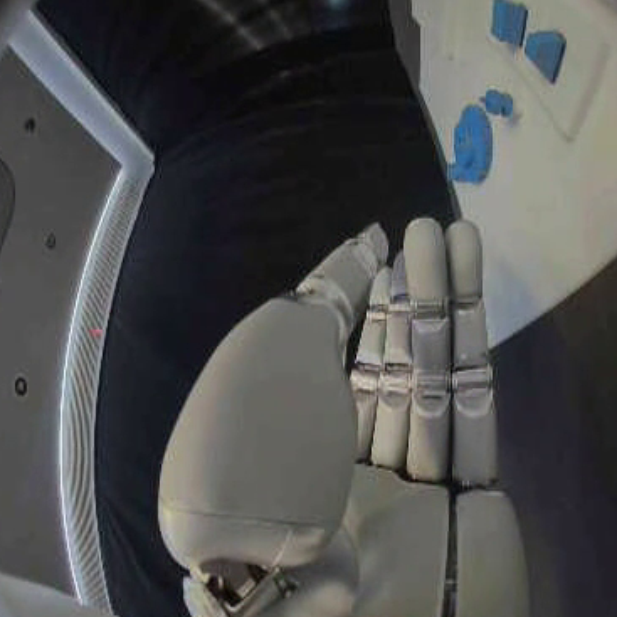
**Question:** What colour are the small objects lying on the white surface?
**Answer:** They are blue.

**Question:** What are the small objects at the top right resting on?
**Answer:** A white surface

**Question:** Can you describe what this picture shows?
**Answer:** A pale grey robotic hand with jointed fingers is seen up close, with a white surface holding a few blue pieces at the upper right and a dark area behind it.

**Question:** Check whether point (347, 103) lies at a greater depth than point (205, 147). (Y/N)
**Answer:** N.

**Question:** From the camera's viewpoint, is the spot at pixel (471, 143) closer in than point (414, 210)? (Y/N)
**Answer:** Y.

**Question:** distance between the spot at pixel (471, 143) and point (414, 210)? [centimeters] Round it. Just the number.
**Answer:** 53

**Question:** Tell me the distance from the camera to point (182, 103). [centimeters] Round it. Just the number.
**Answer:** 110

